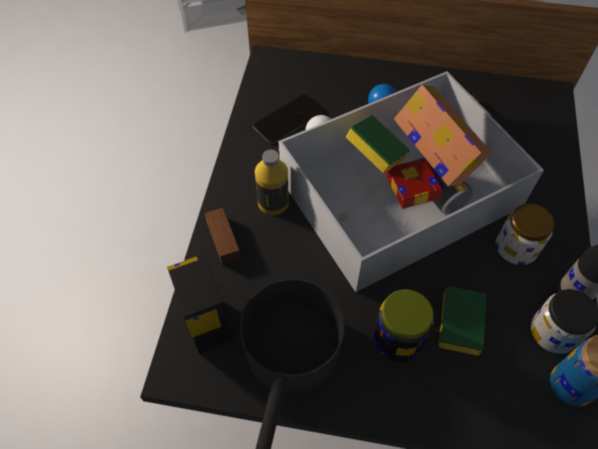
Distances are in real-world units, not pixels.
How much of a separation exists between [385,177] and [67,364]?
1203 mm

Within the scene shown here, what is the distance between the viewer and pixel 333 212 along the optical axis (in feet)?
3.851

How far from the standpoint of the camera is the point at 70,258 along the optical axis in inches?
79.37

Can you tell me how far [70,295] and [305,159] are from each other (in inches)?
44.47

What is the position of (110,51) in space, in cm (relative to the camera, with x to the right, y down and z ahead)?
(-83.9, -76.9, 258.5)

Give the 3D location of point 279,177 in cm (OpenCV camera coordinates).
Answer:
(-3.6, -8.7, 108.7)

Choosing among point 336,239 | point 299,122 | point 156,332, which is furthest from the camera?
point 156,332

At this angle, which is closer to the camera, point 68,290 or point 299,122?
point 299,122

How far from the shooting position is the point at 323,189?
120.5 cm

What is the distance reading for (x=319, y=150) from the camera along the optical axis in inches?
47.54

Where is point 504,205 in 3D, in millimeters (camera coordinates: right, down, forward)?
(398, -37, 1125)

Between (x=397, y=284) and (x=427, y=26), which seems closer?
(x=397, y=284)

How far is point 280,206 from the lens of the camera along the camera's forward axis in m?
1.155

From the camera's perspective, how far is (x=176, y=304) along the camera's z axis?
42.07 inches

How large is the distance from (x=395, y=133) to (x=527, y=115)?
311 mm

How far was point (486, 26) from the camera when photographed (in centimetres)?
129.2

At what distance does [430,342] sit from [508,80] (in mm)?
704

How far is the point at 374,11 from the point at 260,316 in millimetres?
735

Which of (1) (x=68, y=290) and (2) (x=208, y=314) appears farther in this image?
(1) (x=68, y=290)

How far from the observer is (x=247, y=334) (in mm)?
1010

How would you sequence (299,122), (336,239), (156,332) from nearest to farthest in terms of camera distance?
(336,239) < (299,122) < (156,332)

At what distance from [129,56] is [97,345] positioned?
1.339 meters

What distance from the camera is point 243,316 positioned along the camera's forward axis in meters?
0.957
